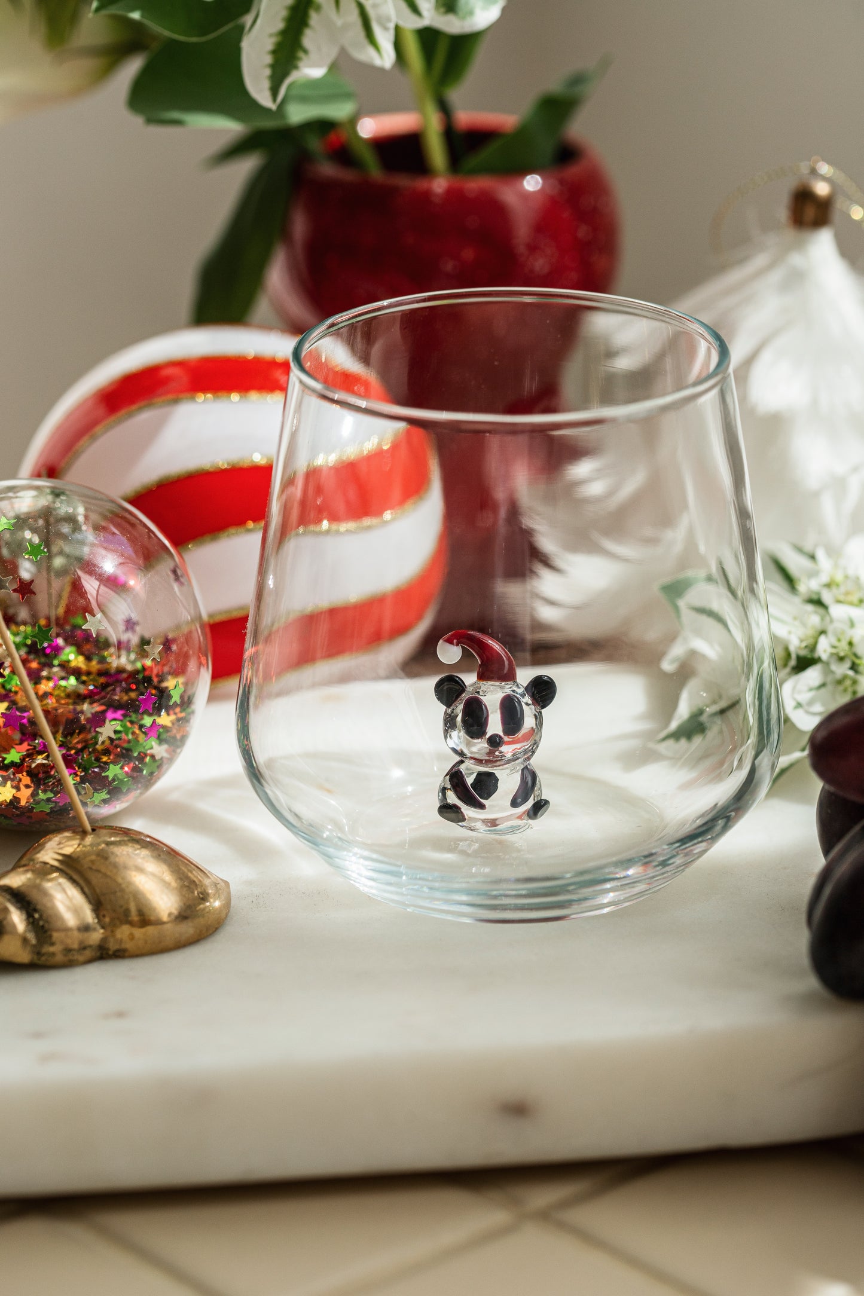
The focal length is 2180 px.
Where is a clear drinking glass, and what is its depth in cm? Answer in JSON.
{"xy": [528, 559], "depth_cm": 35.5}
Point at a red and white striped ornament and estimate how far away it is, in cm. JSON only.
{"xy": [222, 481], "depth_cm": 44.0}
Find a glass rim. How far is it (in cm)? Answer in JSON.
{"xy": [516, 420], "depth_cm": 32.4}
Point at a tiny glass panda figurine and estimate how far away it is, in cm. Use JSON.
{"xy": [489, 739], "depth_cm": 37.2}
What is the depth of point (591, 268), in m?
0.55
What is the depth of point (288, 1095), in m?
0.32
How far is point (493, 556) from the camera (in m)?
0.36
